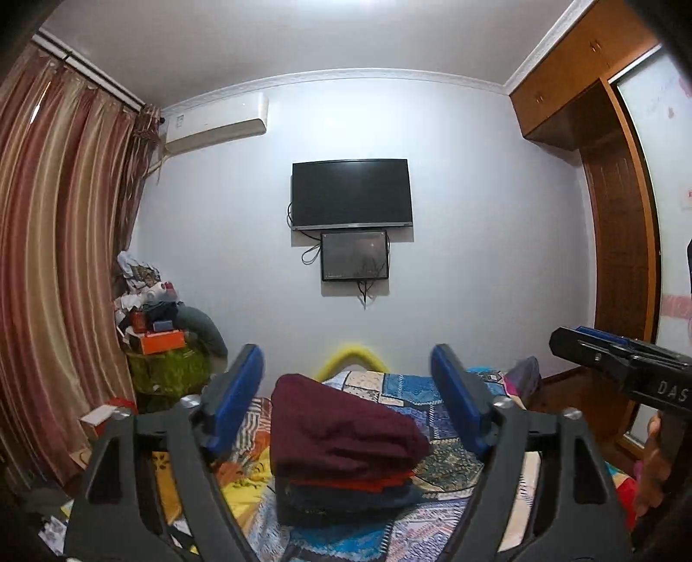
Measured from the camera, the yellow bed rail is 161 centimetres away.
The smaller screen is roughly 41 centimetres across.
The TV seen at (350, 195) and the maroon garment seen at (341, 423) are 137 centimetres apart.
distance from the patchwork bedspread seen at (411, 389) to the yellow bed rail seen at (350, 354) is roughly 76 centimetres
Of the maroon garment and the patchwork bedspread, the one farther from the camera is the patchwork bedspread.
